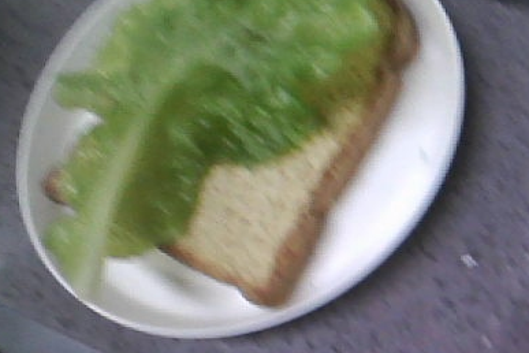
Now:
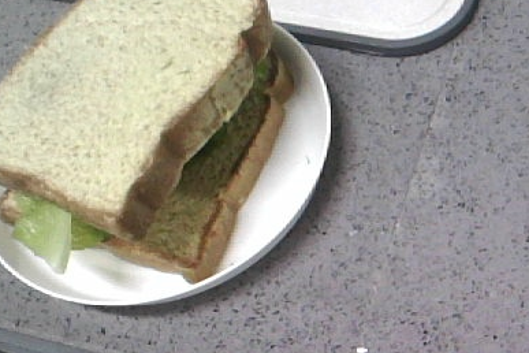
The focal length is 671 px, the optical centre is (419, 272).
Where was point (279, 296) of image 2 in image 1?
[366, 334]
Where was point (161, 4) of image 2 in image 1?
out of view
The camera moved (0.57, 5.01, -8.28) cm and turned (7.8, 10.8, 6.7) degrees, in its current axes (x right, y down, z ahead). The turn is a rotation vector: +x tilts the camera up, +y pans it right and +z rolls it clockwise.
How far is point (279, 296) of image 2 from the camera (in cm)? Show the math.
Match in image 1: (366, 334)
Lens distortion: small
With the camera's turn undone = (366, 334) rotated by (-7.8, -10.8, -6.7) degrees = (246, 445)
Disparity in y = 445 - 296 = 149 px
Pixels from centre = 445 - 272 = 173 px
Depth = (focal length * move down - pixels from centre * move ahead) / disparity = (671 * 5.01 - 173 * (-8.28)) / 149 = (3361.71 - (-1432.44)) / 149 = 4794.15 / 149 = 32.2 cm
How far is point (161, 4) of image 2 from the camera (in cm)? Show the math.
Match in image 1: out of view, so can't triangulate
Depth by eye: about 32.0 cm
